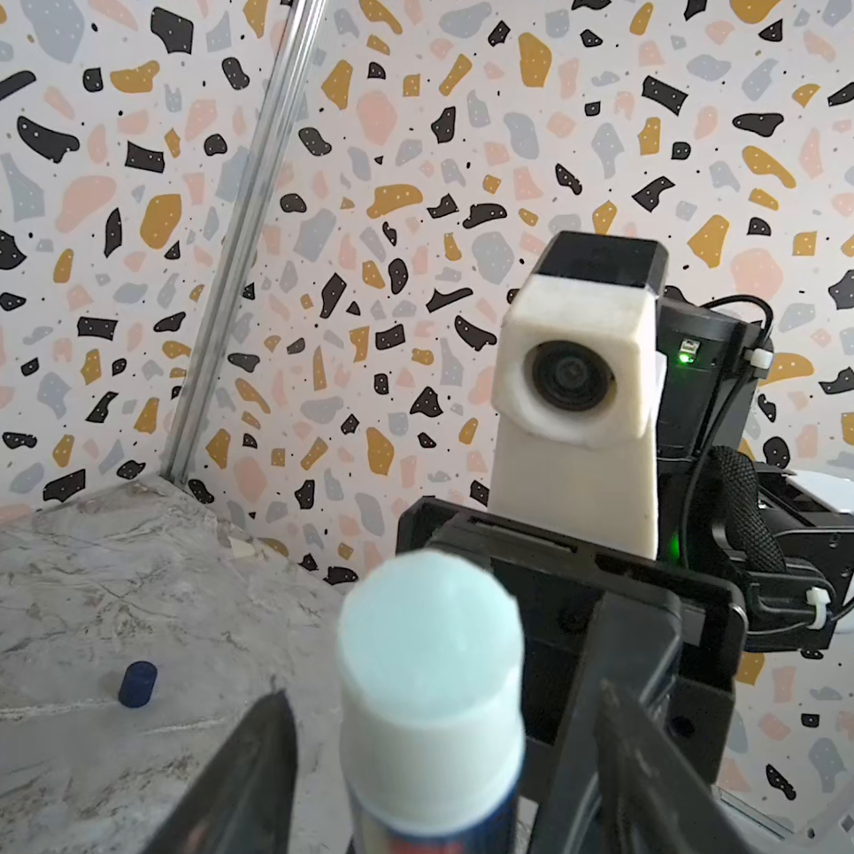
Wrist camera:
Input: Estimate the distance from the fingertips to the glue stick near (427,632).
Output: Something like 31 mm.
